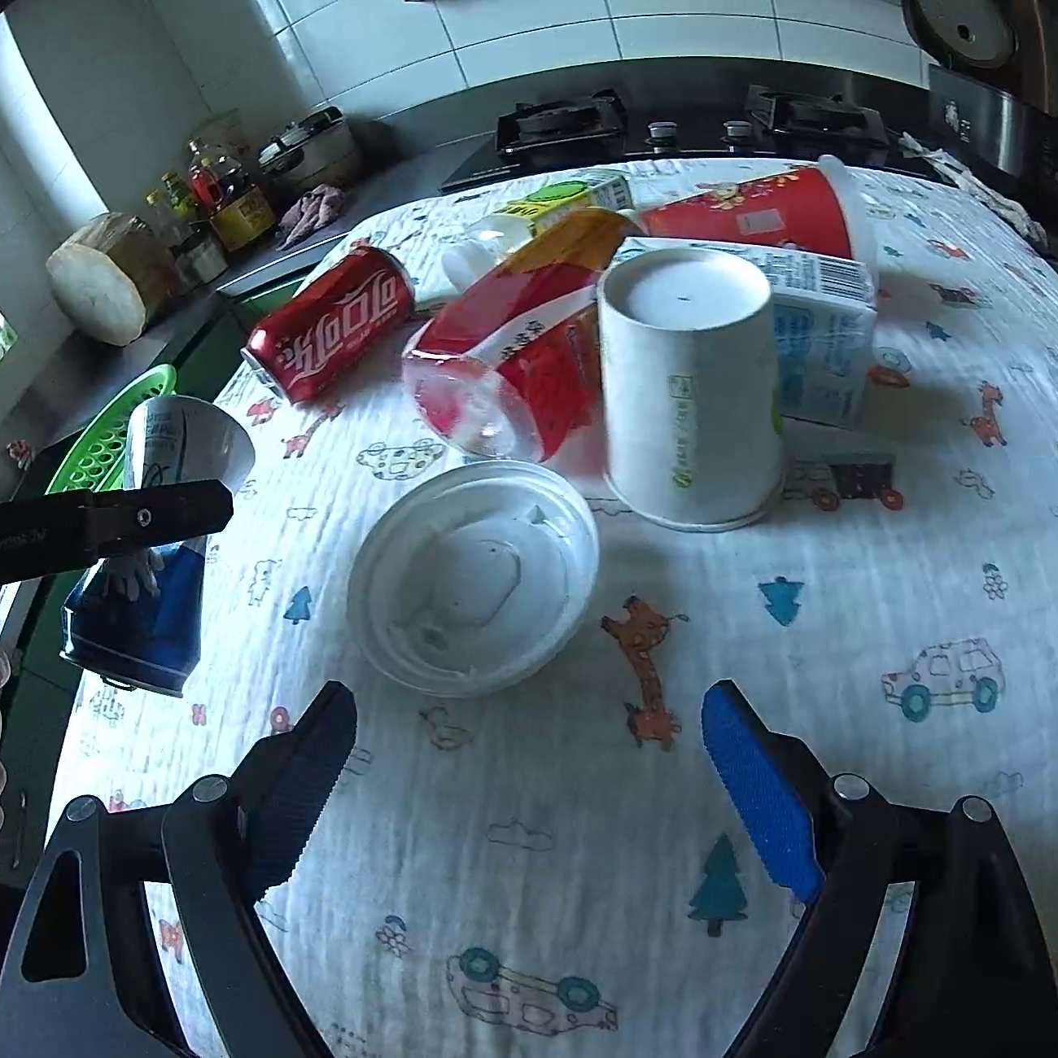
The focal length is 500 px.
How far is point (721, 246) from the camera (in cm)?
16.7
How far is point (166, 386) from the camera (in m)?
0.403
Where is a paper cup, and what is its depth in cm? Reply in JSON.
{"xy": [689, 391], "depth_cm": 13.0}
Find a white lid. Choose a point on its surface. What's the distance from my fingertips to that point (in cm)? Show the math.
Where the fingertips would meet: pixel (529, 692), depth ≈ 12.9 cm
White lid: pixel (474, 574), depth ≈ 19.0 cm
Forward = object depth - fingertip depth = 19.0 - 12.9 = 6.1 cm
Right of the fingertips ≈ -2.1 cm
Down from the fingertips ≈ -2.9 cm
Total distance = √(forward² + right² + down²) = √(6.1² + (-2.1)² + (-2.9)²) = 7.1 cm
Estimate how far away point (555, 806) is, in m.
0.142
